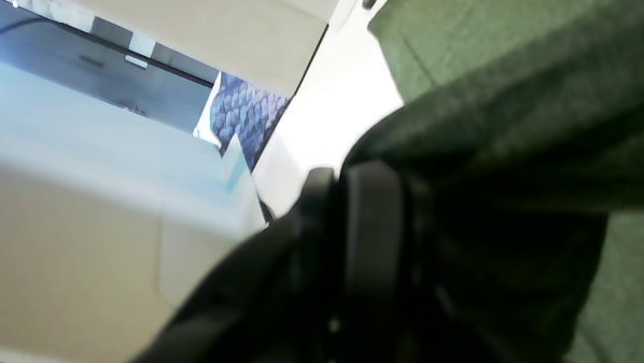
Query: Length of the straight line joining the point at [225, 137] and the point at [382, 255]? (Unit: inches)
Result: 38.4 inches.
Query: Find the distance between the point at [166, 305] and the camera. (Unit: inches)
Result: 20.6 inches.
Query: How distant is the point at [319, 201] from the point at [115, 204]? (Unit: inches)
Result: 24.6 inches.
